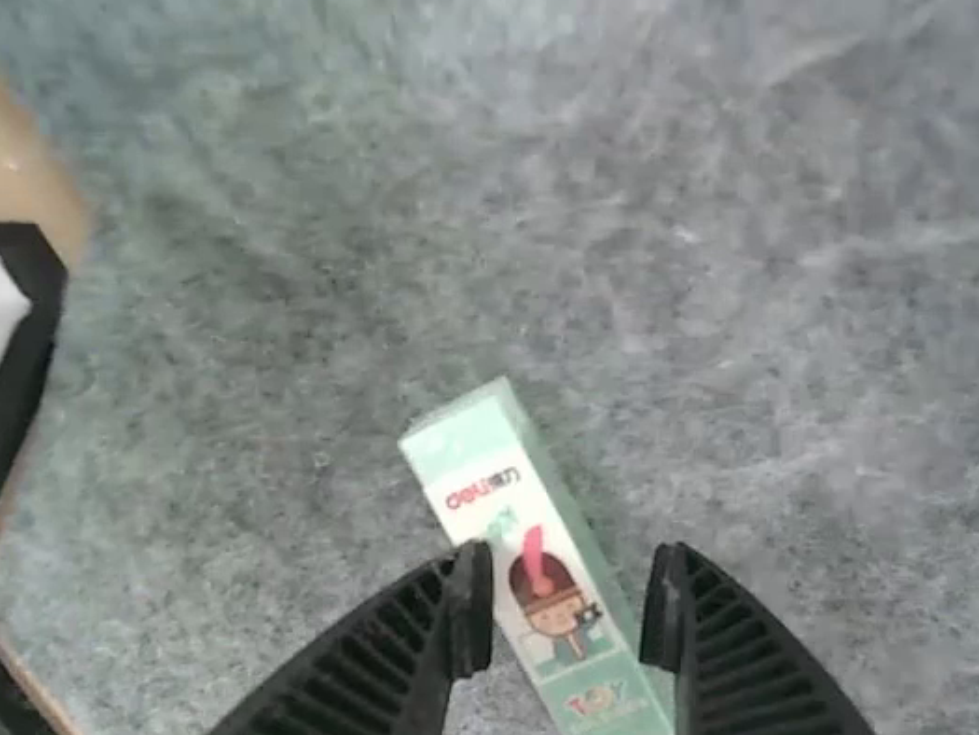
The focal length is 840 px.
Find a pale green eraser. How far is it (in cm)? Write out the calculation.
Position in the image: (491, 480)
Endpoints: (495, 609), (599, 551)
Size in the image = sqrt((599 - 495)**2 + (609 - 551)**2) = 119 px
Actual size ~ 1.8 cm
Distance from the camera = focal length * actual size / size in the image = 840 * 1.8 / 119 = 12.7 cm
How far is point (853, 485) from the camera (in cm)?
13.2
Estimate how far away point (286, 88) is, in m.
0.12
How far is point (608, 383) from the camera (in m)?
0.13
